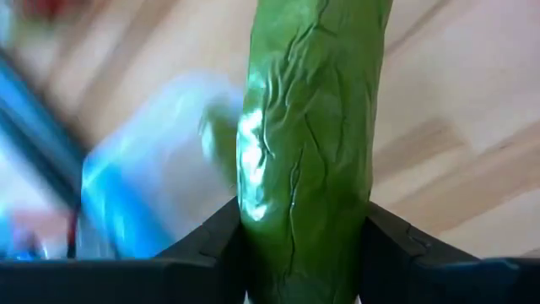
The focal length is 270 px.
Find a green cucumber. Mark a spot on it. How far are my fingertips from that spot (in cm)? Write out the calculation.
Where the fingertips would meet: at (297, 202), depth ≈ 11.0 cm
Green cucumber: at (308, 144), depth ≈ 6.7 cm
Ahead = object depth - fingertip depth = 6.7 - 11.0 = -4.3 cm
Right of the fingertips ≈ -0.1 cm
Down from the fingertips ≈ -2.2 cm
Straight-line distance = √(ahead² + right² + down²) = √((-4.3)² + (-0.1)² + (-2.2)²) = 4.8 cm
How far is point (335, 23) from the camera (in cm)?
6.6
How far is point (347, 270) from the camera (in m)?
0.074
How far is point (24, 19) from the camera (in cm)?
27.0
